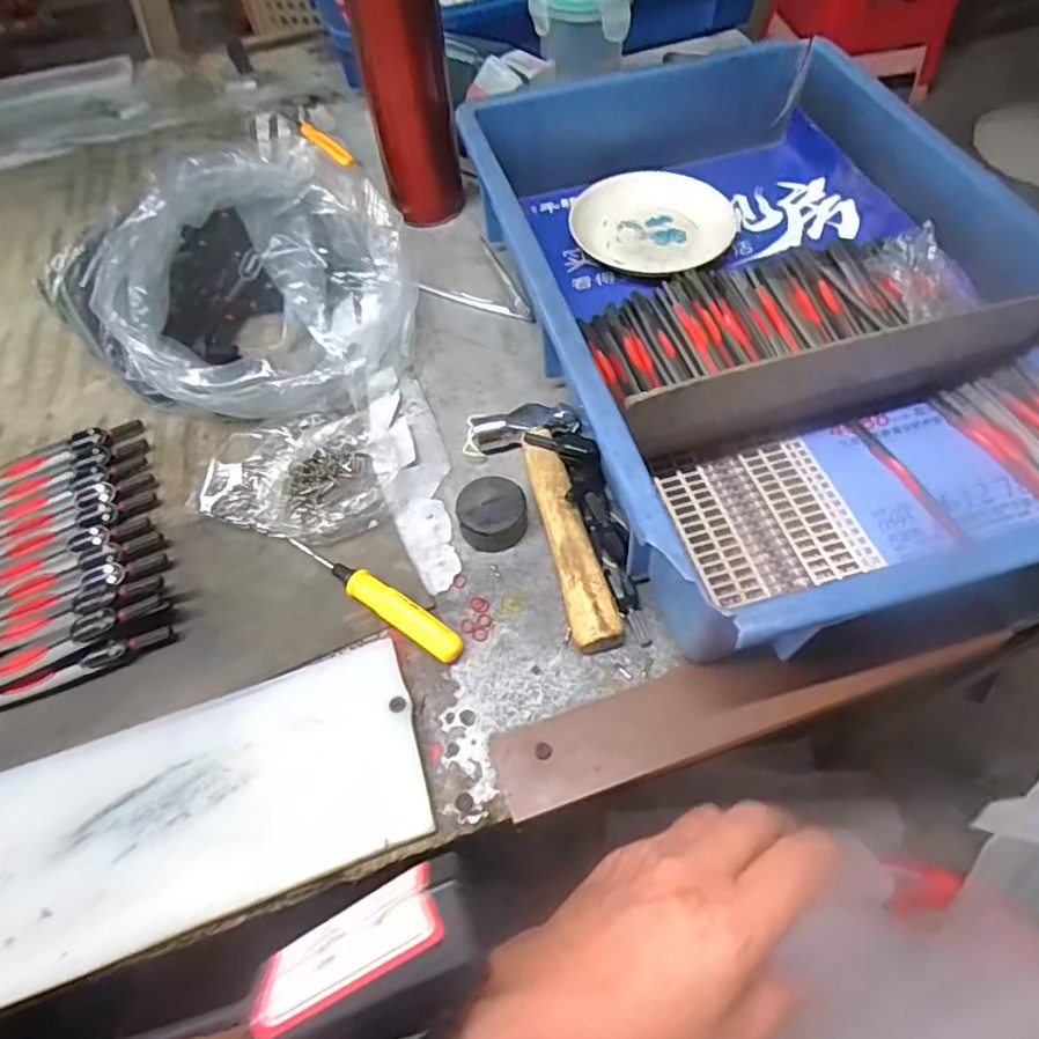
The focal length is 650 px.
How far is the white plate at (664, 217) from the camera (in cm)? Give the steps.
Opposite edges: (568, 224), (739, 224)
Physical size across the line of sight ≈ 13.2 cm
Apparent size = 739 - 568 = 171 px
Distance = focal length · physical size / apparent size = 650 · 13.2 / 171 = 50.2 cm
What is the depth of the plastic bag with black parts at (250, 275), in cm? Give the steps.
Opposite edges: (40, 280), (413, 282)
Physical size across the line of sight ≈ 24.8 cm
Apparent size = √((413 - 40)² + (282 - 280)²) = 373 px
Distance = focal length · physical size / apparent size = 650 · 24.8 / 373 = 43.2 cm
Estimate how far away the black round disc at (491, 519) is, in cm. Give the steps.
Opposite edges: (491, 476), (491, 553)
Physical size across the line of sight ≈ 4.3 cm
Apparent size = 553 - 476 = 77 px
Distance = focal length · physical size / apparent size = 650 · 4.3 / 77 = 36.3 cm
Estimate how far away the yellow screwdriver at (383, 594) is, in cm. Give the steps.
Opposite edges: (288, 537), (457, 660)
Physical size across the line of sight ≈ 10.9 cm
Apparent size = √((457 - 288)² + (660 - 537)²) = 209 px
Distance = focal length · physical size / apparent size = 650 · 10.9 / 209 = 33.9 cm
